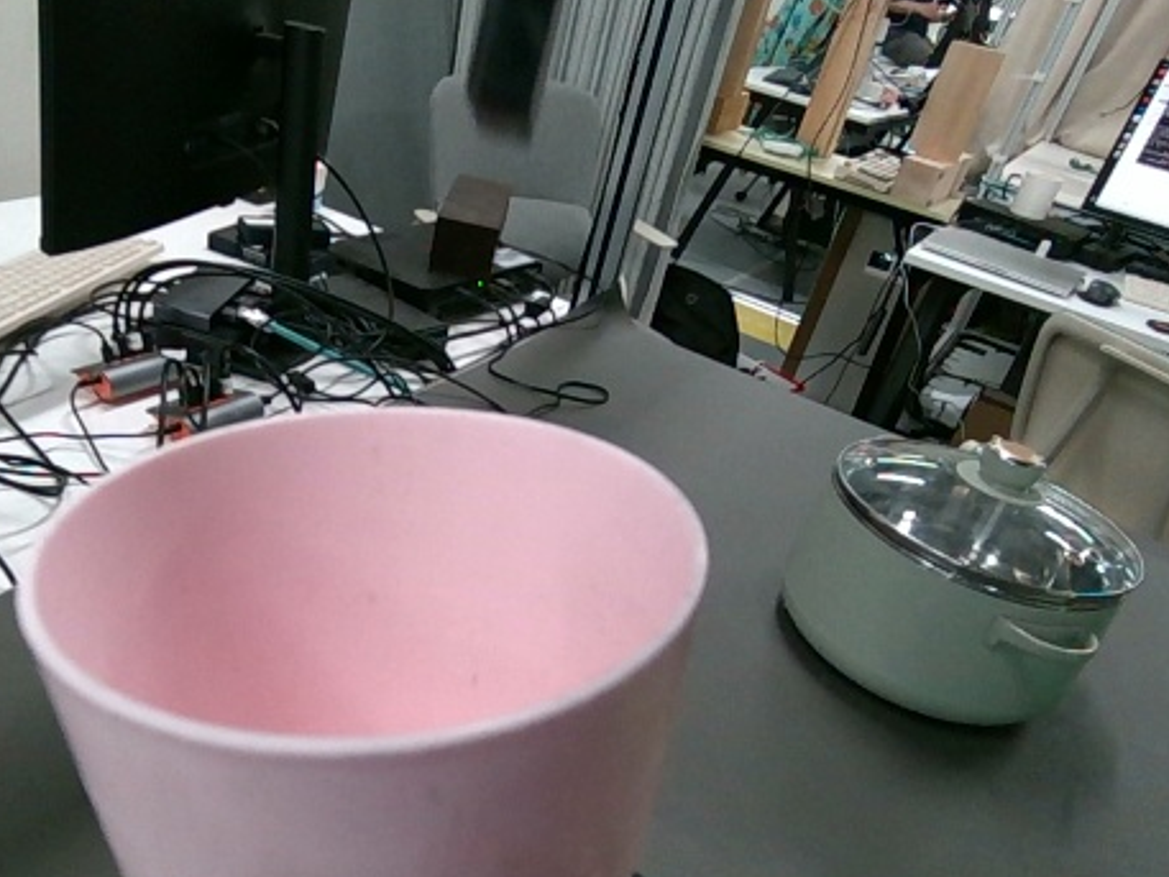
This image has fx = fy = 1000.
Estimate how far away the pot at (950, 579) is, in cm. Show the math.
Physical span: about 21.3 cm
Edges: (882, 695), (1030, 452)
Span in pixels = sqrt((1030 - 882)^2 + (695 - 452)^2) = 285 px
Distance from the camera = focal length * physical span / span in pixels = 1000 * 21.3 / 285 = 74.7 cm
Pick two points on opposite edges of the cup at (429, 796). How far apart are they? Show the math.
Physical span: about 6.1 cm
Edges: (54, 706), (641, 847)
Span in pixels = sqrt((641 - 54)^2 + (847 - 706)^2) = 604 px
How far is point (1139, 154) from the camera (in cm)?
215.2
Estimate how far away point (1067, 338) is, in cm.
143.4
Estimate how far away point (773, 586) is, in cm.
89.7
